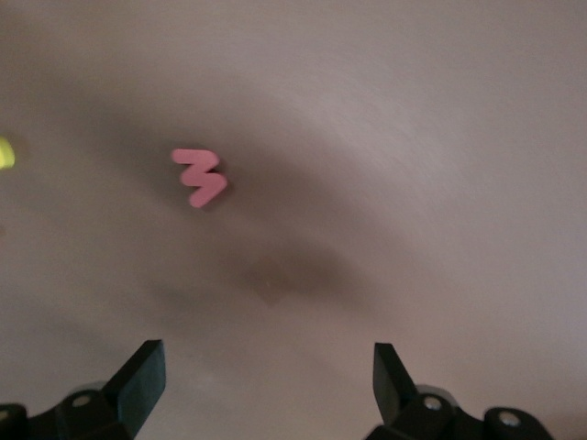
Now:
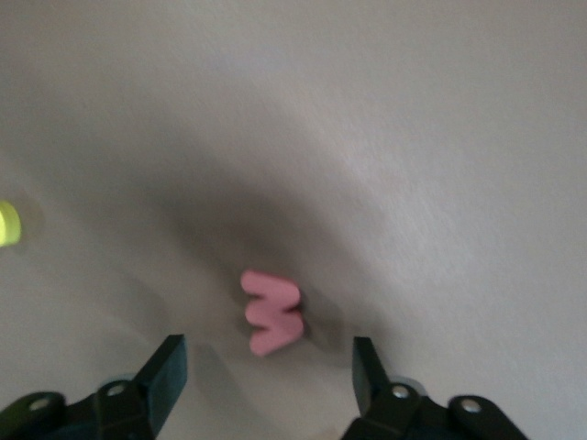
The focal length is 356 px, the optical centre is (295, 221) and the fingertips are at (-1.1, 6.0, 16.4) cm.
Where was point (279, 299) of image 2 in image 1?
[203, 163]
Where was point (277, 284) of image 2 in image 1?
[199, 154]
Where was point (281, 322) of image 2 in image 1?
[208, 180]
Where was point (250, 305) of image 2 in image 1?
[183, 173]
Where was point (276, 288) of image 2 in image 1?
[199, 156]
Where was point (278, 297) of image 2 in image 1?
[201, 162]
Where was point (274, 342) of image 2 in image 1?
[206, 196]
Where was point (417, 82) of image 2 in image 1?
out of view
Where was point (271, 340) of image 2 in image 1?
[204, 195]
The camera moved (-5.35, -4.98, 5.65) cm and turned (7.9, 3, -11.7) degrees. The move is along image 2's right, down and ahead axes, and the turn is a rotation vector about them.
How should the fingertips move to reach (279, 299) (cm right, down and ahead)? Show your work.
In image 1: (203, 163)
Lens distortion: small
Without the rotation = (203, 163) rotated by (-7.9, -3, 11.7) degrees = (193, 193)
Parallax in y = 193 - 299 = -106 px
Pixels from centre = 193 - 221 = -28 px
Depth = (focal length · move down - pixels from centre · move ahead) / parallax = (356 · (-4.98) - (-28) · 5.65) / (-106) = (-1772.88 - (-158.2)) / (-106) = -1614.68 / (-106) = 15.2 cm
Right of the camera = (x - centre x) · depth / focal length = (279 - 295) · 15.2 / 356 = -0.7 cm
Down from the camera = (y - centre y) · depth / focal length = (299 - 221) · 15.2 / 356 = 3.3 cm
Offset = (right, down, depth) - fingertips = (-0.7, 3.3, 15.2) - (-1.1, 6.0, 16.4) = (0.4, -2.7, -1.2) cm
Would the fingertips close on that exact spot? no
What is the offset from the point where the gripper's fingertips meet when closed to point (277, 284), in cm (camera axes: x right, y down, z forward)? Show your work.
In image 1: (199, 154)
Lens distortion: small
Without the rotation = (199, 154) rotated by (-7.9, -3, 11.7) degrees = (192, 183)
Parallax in y = 183 - 284 = -101 px
Pixels from centre = 183 - 221 = -38 px
Depth = (focal length · move down - pixels from centre · move ahead) / parallax = (356 · (-4.98) - (-38) · 5.65) / (-101) = (-1772.88 - (-214.7)) / (-101) = -1558.18 / (-101) = 15.4 cm
Right of the camera = (x - centre x) · depth / focal length = (277 - 295) · 15.4 / 356 = -0.8 cm
Down from the camera = (y - centre y) · depth / focal length = (284 - 221) · 15.4 / 356 = 2.7 cm
Offset = (right, down, depth) - fingertips = (-0.8, 2.7, 15.4) - (-1.1, 6.0, 16.4) = (0.3, -3.3, -1.0) cm
Would the fingertips close on that exact spot? no
